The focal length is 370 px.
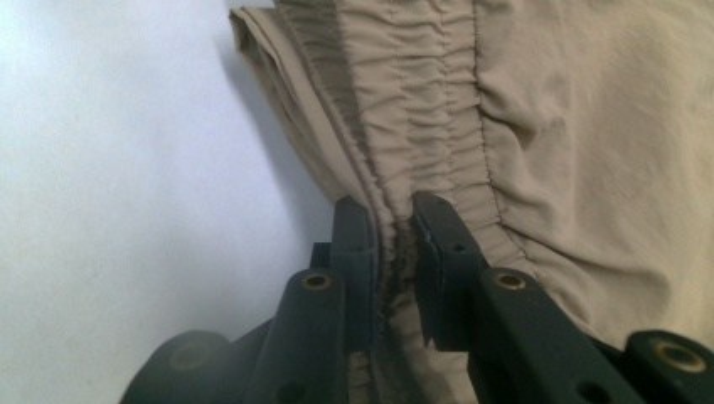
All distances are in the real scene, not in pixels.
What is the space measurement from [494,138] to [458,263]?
1.58 inches

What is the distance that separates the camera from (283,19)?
0.088 metres

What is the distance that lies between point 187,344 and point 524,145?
9.2 centimetres

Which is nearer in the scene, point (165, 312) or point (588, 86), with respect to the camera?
point (165, 312)

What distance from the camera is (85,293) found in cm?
8.8

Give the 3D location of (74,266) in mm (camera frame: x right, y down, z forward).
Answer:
(-69, 16, 89)

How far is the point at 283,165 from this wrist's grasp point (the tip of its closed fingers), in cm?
3.6

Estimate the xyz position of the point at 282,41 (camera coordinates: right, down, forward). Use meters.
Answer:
(-0.017, -0.037, 0.085)

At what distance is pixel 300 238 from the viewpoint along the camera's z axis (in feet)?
0.359

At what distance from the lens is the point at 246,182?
0.109m

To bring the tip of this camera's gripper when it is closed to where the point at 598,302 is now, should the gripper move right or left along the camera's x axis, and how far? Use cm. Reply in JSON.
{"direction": "right", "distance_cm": 5.4}

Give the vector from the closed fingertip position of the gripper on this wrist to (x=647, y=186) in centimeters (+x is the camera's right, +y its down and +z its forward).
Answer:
(8.3, -1.1, 0.2)

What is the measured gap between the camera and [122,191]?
9.7 centimetres

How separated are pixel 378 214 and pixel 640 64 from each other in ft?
0.463

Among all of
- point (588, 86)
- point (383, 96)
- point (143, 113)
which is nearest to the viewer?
point (383, 96)

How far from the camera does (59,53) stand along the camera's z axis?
103 millimetres

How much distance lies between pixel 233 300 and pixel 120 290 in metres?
0.027

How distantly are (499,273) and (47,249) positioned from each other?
0.103 m

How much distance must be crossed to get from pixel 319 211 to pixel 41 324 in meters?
0.072

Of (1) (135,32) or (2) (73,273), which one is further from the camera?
(1) (135,32)

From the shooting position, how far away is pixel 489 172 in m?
0.095

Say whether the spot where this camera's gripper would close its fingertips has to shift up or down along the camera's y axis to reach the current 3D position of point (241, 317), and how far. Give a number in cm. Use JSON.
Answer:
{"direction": "down", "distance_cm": 2.4}

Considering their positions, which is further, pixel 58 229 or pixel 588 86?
pixel 588 86

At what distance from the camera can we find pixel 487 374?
0.215ft

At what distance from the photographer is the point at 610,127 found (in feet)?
0.430

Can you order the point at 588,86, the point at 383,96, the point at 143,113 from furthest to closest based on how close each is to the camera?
1. the point at 588,86
2. the point at 143,113
3. the point at 383,96

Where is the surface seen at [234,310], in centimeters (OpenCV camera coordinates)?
(-3.2, 2.9, 9.7)
